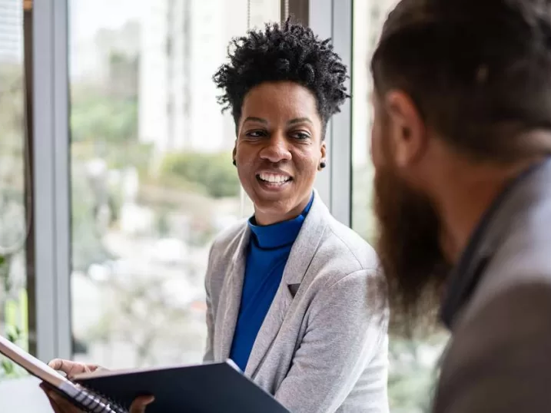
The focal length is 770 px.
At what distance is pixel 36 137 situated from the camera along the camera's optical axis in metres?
3.27

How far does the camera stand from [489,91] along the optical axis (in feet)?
2.50

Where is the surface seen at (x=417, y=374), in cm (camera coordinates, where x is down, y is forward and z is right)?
(43, 194, 36)

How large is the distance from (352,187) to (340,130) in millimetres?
169

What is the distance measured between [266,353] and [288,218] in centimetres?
31

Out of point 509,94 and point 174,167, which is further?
point 174,167

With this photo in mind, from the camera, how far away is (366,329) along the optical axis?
151 centimetres

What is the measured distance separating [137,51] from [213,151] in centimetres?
65

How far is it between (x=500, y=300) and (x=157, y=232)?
8.22ft

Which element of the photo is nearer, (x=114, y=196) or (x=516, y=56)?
(x=516, y=56)

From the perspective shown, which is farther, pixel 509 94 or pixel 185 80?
pixel 185 80

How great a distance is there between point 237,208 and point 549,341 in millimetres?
2068

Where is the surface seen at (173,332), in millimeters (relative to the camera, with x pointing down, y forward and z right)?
(487, 3004, -395)

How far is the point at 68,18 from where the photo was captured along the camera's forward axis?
3.33 metres

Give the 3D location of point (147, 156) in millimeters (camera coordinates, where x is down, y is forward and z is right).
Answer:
(-198, 3048, -503)

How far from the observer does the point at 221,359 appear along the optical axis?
5.71 ft

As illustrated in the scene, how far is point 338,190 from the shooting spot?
2.16m

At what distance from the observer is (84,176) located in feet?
10.9

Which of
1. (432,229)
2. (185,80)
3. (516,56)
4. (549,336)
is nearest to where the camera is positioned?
(549,336)

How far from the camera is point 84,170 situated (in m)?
3.33

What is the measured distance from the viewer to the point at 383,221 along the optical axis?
0.94 metres

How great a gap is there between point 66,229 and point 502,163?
9.39 ft

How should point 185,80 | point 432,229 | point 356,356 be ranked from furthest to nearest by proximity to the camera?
point 185,80 > point 356,356 > point 432,229
